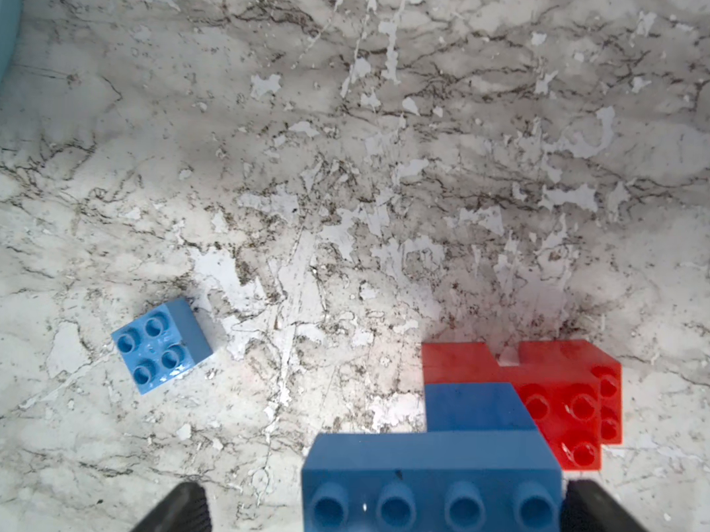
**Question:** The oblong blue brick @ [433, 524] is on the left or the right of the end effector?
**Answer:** Right

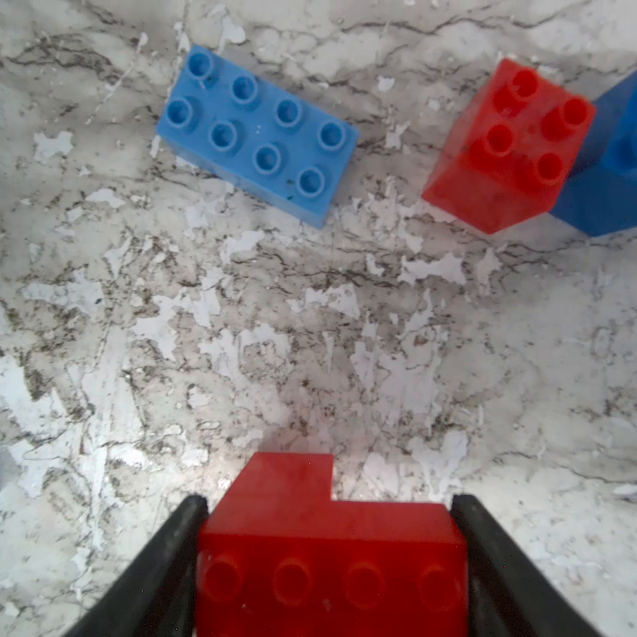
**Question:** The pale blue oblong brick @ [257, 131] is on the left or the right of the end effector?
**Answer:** Left

